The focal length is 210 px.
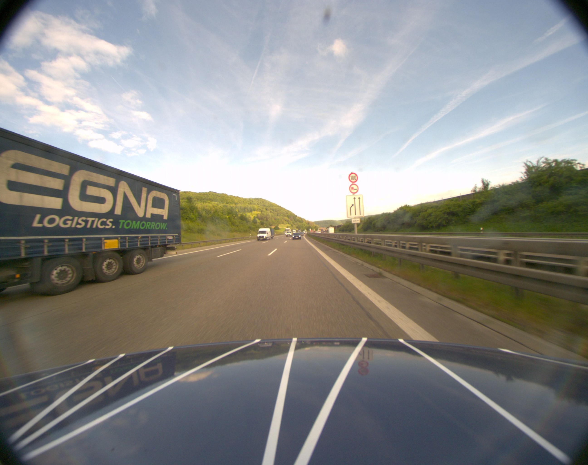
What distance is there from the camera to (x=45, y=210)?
5290mm

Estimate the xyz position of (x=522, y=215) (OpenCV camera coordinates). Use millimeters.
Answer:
(26570, -2256, 24180)

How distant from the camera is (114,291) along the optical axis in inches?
251

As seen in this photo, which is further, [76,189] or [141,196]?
[141,196]

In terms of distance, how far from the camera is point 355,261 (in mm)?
10174

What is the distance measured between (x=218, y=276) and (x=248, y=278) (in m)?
1.46

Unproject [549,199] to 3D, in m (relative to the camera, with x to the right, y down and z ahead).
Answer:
(29.60, -4.08, 24.03)

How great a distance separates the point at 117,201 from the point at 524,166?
4386cm

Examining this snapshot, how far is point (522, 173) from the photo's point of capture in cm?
2840

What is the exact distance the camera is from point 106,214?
6.98m

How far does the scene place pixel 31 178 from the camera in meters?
5.02

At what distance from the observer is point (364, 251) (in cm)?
1005

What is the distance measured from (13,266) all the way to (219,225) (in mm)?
56971

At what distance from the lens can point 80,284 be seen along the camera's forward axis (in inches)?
242

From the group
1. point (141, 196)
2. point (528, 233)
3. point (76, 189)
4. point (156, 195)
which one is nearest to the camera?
point (76, 189)

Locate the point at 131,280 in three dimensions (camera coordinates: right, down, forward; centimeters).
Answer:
(-633, 175, 801)

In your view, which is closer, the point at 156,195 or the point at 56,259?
the point at 56,259

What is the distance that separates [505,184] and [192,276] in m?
40.6

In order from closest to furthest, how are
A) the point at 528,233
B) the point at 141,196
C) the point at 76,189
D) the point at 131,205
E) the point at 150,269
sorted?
the point at 76,189, the point at 131,205, the point at 141,196, the point at 150,269, the point at 528,233

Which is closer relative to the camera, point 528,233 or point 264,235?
point 528,233

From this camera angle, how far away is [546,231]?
2120cm

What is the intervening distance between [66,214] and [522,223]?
124 ft

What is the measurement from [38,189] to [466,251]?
1005cm
